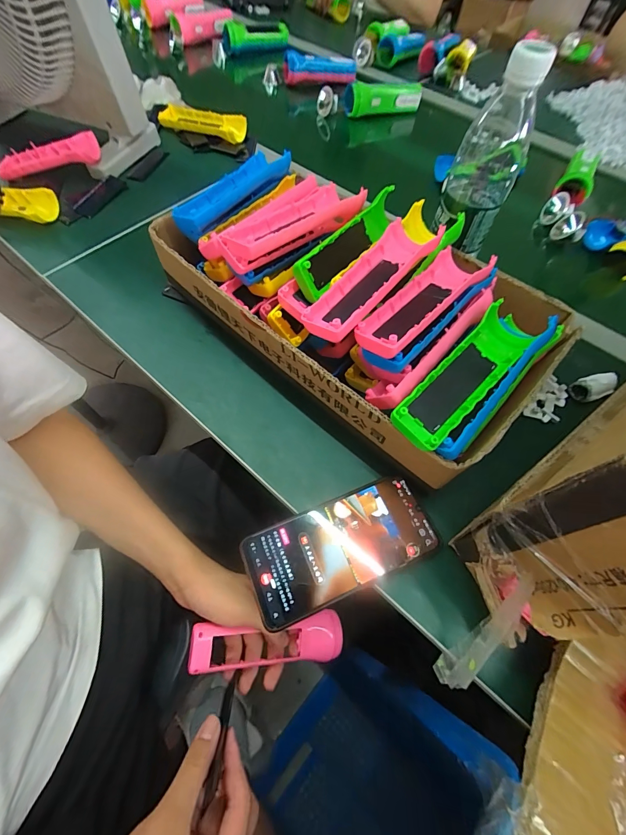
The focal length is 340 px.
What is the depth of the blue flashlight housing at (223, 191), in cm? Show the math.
Opposite edges: (179, 230), (289, 151)
Actual size across the view ≈ 15.4 cm
Apparent size = √((289 − 179)² + (230 − 151)²) = 135 px
Depth = focal length × actual size ÷ apparent size = 340 × 15.4 ÷ 135 = 38.8 cm
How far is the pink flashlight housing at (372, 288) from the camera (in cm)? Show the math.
Opposite edges: (326, 341), (441, 227)
Actual size across the view ≈ 14.1 cm
Apparent size = √((441 − 326)² + (341 − 227)²) = 162 px
Depth = focal length × actual size ÷ apparent size = 340 × 14.1 ÷ 162 = 29.6 cm
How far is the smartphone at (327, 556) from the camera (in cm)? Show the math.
Opposite edges: (254, 591), (418, 503)
Actual size across the view ≈ 16.2 cm
Apparent size = √((418 − 254)² + (591 − 503)²) = 186 px
Depth = focal length × actual size ÷ apparent size = 340 × 16.2 ÷ 186 = 29.6 cm
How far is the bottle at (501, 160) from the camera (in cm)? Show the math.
Opposite edges: (555, 47), (456, 245)
Actual size across the view ≈ 21.3 cm
Apparent size = √((555 − 456)² + (245 − 47)²) = 221 px
Depth = focal length × actual size ÷ apparent size = 340 × 21.3 ÷ 221 = 32.8 cm
